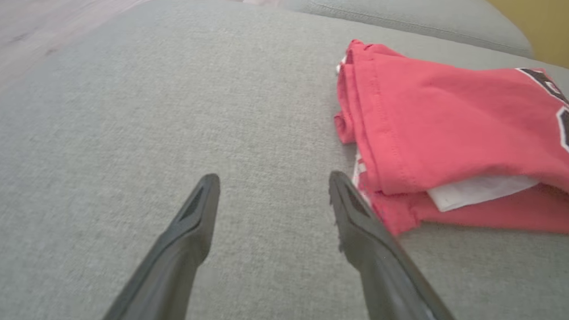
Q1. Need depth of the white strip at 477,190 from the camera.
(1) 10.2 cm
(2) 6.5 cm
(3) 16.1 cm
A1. 3

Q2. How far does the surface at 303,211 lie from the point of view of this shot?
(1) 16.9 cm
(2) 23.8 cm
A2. 1

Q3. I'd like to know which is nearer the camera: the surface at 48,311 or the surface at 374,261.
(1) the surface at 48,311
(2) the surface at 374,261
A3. 2

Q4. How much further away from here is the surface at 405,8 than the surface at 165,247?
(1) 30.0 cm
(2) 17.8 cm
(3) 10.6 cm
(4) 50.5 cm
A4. 4

